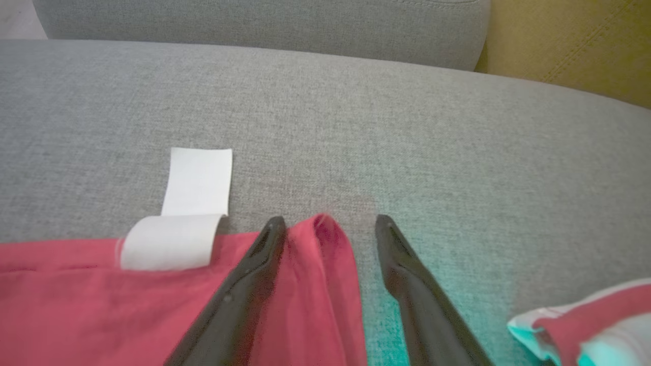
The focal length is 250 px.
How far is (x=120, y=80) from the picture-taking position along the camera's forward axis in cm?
13.6

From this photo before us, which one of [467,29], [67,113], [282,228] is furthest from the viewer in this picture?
[467,29]

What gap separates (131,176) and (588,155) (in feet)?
0.81

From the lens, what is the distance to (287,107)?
13.8cm

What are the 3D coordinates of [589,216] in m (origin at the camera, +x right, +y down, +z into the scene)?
(0.133, 0.007, 0.121)

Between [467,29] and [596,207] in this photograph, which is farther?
[467,29]

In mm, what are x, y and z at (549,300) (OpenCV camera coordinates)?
(96, 42, 104)

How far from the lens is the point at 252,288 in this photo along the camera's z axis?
2.93 inches

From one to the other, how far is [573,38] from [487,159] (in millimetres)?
266

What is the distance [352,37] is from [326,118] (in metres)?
0.20

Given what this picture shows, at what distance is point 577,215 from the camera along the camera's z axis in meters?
0.12

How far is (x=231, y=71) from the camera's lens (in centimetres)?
14.6

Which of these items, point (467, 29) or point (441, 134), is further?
point (467, 29)

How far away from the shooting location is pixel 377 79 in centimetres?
15.7

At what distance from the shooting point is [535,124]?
0.15 meters

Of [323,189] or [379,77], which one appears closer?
[323,189]

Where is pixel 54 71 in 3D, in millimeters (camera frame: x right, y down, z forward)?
(-158, -77, 136)

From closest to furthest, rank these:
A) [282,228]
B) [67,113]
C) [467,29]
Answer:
[282,228]
[67,113]
[467,29]

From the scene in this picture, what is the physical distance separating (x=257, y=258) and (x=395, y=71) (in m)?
0.15

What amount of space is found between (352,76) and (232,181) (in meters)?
0.10

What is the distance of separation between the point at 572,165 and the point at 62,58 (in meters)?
0.31

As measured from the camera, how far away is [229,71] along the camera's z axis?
0.479 feet

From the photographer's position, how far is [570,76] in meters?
0.27
